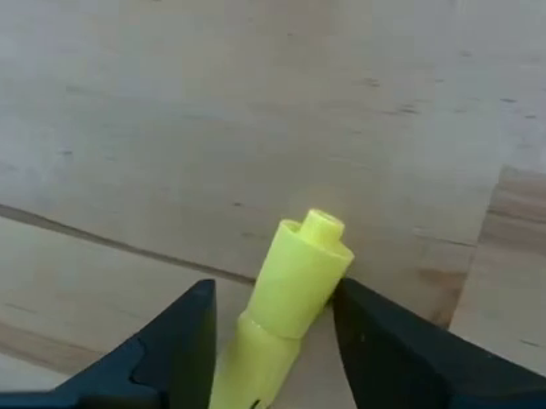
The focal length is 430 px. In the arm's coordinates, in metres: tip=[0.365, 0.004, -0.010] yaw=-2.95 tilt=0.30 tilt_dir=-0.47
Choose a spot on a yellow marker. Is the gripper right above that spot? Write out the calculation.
Yellow marker: at (288, 300)
Going straight down, the gripper lands at: (283, 300)
Offset right in the picture: about 0.003 m
Offset up in the picture: about 0.003 m
Picture right, in the arm's axes = (cos(yaw), sin(yaw)) = (cos(-2.95), sin(-2.95)) = (-0.982, -0.190)
Picture up, in the arm's axes = (-sin(yaw), cos(yaw)) = (0.190, -0.982)
Move = offset right * picture right + offset up * picture up = 0.003 * (-0.982, -0.190) + 0.003 * (0.190, -0.982) = (-0.002, -0.004) m
Target = tip + move = (0.365, 0.004) + (-0.002, -0.004) = (0.363, 0.000) m
Length of the move = sqrt((-0.002)^2 + (-0.004)^2) = 0.004 m
Lined up (within 0.02 m)? 0.004 < 0.02, so yes
